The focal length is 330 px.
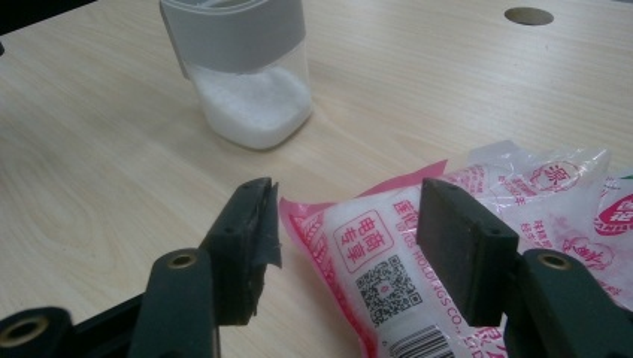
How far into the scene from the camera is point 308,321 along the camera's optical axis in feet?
0.53

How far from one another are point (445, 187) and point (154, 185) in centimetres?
20.7

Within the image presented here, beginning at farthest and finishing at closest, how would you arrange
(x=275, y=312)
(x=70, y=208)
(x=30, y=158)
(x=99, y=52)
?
1. (x=99, y=52)
2. (x=30, y=158)
3. (x=70, y=208)
4. (x=275, y=312)

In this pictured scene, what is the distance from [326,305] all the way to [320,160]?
0.343ft

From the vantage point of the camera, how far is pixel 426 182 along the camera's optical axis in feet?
0.32

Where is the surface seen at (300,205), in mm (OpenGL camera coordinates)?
(-8, -15, -182)

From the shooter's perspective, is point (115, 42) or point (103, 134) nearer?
point (103, 134)

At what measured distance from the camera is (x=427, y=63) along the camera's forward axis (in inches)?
12.33

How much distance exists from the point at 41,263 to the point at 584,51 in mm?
472

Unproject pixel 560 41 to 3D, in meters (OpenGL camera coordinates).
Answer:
(0.246, 0.139, -0.324)

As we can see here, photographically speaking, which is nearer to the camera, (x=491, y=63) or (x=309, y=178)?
(x=309, y=178)

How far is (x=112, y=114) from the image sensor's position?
29.5 centimetres

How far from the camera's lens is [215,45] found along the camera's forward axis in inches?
7.19

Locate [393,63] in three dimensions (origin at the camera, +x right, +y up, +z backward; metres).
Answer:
(0.076, 0.113, -0.317)

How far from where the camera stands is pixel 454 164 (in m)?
0.22

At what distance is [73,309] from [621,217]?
0.926 feet

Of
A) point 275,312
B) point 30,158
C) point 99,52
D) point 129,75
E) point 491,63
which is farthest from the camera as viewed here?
point 99,52

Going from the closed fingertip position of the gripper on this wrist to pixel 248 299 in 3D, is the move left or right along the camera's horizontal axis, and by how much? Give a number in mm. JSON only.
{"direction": "left", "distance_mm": 24}

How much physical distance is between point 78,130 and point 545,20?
19.20 inches

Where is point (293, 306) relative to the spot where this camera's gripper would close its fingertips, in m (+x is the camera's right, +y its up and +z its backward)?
(-0.020, -0.060, -0.055)

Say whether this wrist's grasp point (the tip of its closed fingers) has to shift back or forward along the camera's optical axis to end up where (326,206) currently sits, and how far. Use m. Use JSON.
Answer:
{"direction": "forward", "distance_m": 0.060}

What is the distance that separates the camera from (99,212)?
21.9 cm

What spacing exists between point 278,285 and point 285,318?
1.8 centimetres

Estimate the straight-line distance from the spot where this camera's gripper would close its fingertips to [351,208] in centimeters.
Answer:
4.9

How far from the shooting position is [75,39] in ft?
1.34

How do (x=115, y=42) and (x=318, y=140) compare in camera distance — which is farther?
(x=115, y=42)

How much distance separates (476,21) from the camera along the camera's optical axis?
1.194 feet
